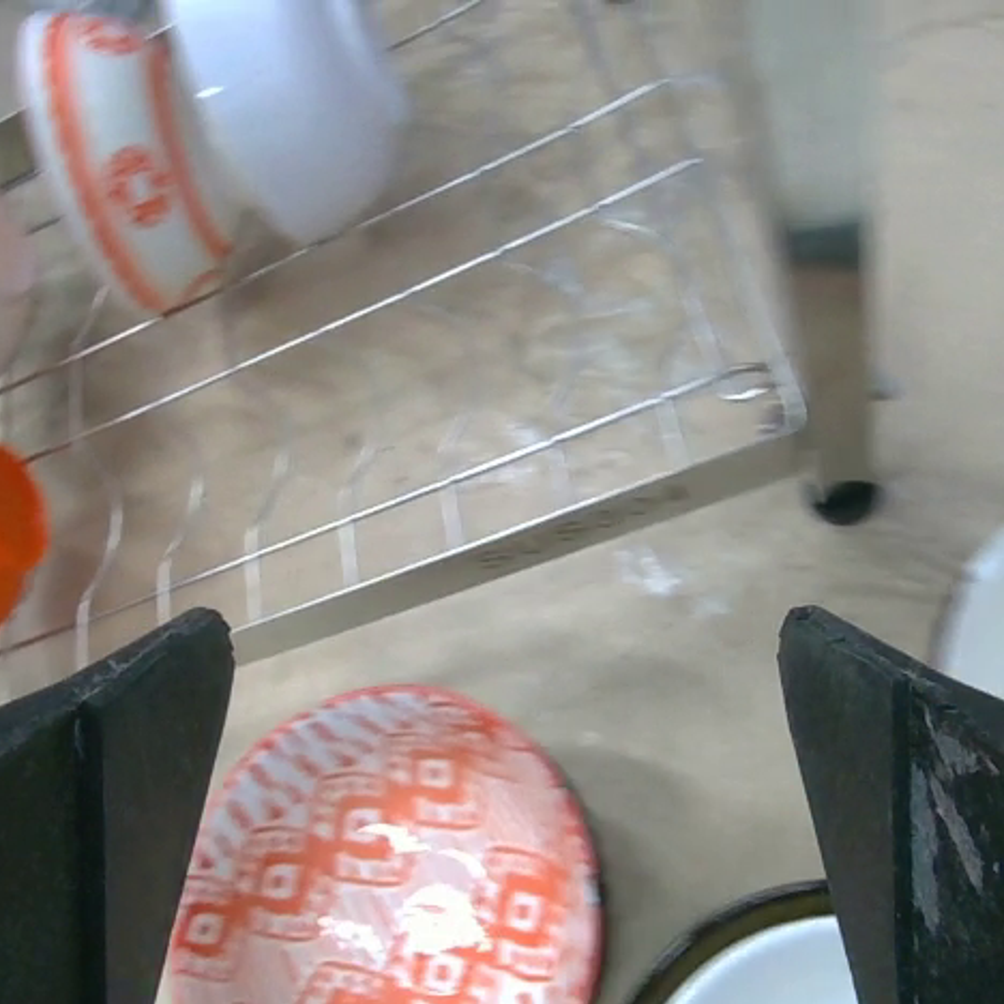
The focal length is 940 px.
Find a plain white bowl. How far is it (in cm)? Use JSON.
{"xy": [279, 58], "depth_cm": 29.8}
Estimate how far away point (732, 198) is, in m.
0.362
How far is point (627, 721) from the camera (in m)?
0.311
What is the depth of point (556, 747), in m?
0.318
